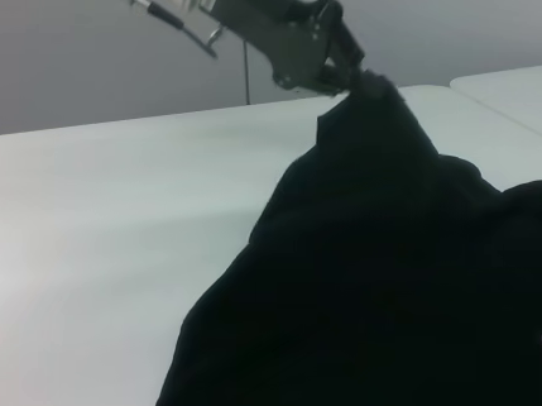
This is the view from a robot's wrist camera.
[request] From the camera's point of view, is the spot at 73,216 or the spot at 306,142 farther away? Format: JSON
[reply] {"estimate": "spot at 306,142"}
[request] Now find how far the spot at 306,142 is from the spot at 4,316. [meters] Round it. Format: JSON
[reply] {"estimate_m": 0.33}
[request] What distance is there between the spot at 211,75 and the spot at 73,209 (meters)? Round it. Format: JSON
[reply] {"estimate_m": 0.38}
[request] Can you tell how far the spot at 211,75 is from the camera (meters)? Round it. Format: JSON
[reply] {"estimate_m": 0.93}
